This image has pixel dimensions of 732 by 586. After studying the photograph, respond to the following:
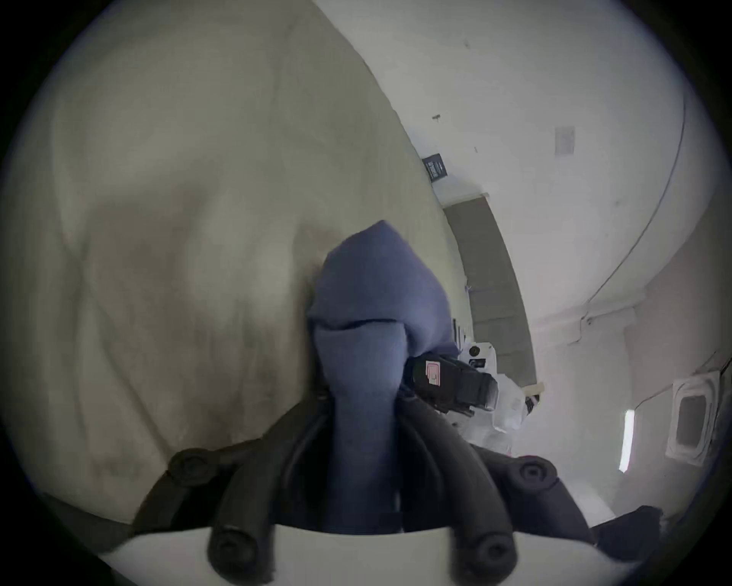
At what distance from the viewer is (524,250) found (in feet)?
5.740

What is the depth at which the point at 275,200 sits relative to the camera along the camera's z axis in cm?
11.0

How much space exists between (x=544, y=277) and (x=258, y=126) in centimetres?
316.1

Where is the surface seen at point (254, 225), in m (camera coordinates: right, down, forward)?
(-0.056, -0.034, 0.096)

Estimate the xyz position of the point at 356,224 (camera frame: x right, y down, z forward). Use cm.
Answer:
(-0.9, -6.4, 19.1)

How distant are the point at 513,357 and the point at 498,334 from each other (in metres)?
0.124

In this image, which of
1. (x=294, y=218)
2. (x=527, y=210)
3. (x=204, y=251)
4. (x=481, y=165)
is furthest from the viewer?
(x=527, y=210)

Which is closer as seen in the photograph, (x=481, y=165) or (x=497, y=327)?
(x=497, y=327)

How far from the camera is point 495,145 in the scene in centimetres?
90.6

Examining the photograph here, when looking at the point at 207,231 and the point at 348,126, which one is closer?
the point at 207,231

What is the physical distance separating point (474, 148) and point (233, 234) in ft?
4.464

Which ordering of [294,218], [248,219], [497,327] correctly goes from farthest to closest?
[497,327]
[294,218]
[248,219]

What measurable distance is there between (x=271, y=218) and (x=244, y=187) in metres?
0.023

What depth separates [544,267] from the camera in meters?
1.970

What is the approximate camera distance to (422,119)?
2.755 ft

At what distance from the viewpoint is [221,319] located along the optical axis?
0.077 meters

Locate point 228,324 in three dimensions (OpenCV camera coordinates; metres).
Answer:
(-0.058, 0.013, 0.079)

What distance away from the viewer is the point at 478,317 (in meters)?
0.920

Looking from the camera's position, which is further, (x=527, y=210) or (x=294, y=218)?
(x=527, y=210)

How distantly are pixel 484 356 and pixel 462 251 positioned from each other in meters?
0.976

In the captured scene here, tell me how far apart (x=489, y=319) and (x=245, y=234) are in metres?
1.026

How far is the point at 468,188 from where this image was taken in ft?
4.024

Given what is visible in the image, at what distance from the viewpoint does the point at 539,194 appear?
1144 millimetres
